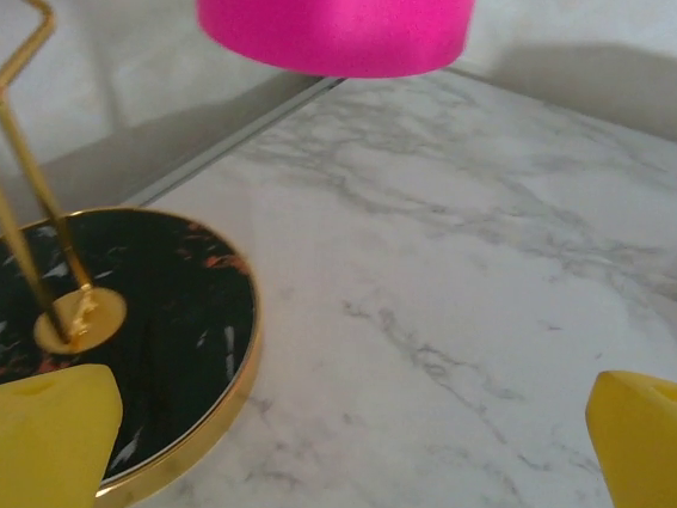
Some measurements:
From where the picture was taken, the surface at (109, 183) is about 34.2 centimeters away.
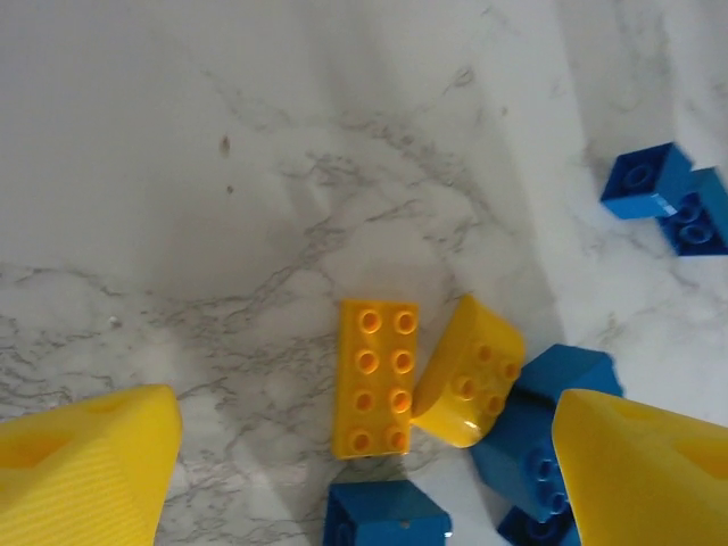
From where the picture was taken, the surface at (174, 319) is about 16.1 centimeters away.
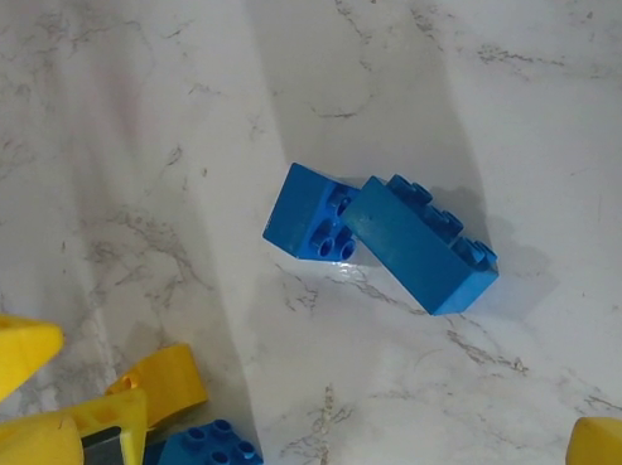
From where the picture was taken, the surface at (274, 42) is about 24.1 centimeters away.
